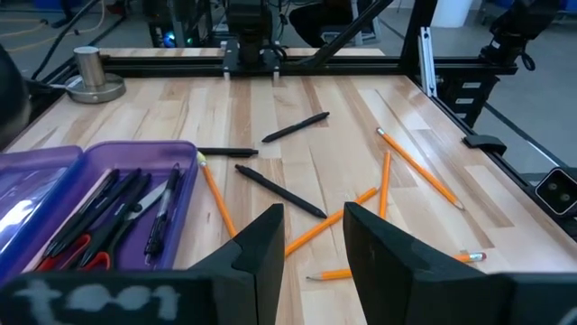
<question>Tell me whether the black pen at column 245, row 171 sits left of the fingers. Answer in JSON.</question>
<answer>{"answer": true}</answer>
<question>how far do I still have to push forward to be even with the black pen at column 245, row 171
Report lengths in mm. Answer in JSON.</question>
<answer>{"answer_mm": 266}</answer>
